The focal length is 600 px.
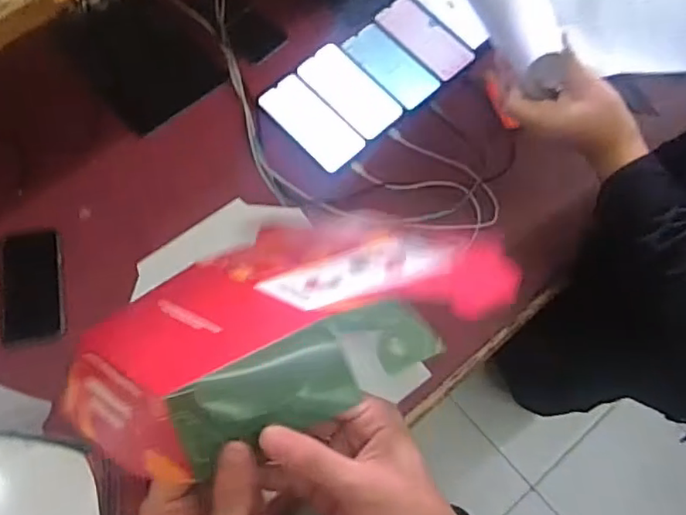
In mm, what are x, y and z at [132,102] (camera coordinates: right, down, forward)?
(-319, -233, 890)

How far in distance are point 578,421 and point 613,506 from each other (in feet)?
0.716

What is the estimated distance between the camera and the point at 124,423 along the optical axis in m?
0.355

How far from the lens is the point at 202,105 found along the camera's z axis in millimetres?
881

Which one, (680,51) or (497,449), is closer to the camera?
(680,51)

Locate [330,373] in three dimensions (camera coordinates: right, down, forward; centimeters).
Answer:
(-0.8, 6.9, 35.6)

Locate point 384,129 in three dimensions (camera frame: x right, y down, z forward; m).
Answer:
(0.058, -0.187, 0.896)

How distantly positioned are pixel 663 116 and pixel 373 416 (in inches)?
35.62

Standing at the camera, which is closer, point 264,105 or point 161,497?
point 161,497

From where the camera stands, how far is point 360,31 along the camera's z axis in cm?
95.6

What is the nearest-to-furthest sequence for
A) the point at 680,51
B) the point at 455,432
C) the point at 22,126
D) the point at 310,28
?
the point at 680,51 < the point at 22,126 < the point at 310,28 < the point at 455,432

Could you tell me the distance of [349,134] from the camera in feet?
2.921

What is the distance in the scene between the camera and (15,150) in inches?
31.79

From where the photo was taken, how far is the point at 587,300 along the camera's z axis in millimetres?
885

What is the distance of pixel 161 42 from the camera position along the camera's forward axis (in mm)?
900

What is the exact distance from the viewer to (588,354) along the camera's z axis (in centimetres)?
93.7

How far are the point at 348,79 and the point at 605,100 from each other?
440 mm

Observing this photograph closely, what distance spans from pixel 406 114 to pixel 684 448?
1190 mm

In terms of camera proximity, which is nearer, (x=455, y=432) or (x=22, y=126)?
(x=22, y=126)

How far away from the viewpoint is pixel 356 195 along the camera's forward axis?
0.863 m

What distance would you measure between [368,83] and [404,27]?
121mm

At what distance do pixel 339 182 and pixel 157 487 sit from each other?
589 millimetres

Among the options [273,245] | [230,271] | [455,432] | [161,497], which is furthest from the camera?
[455,432]
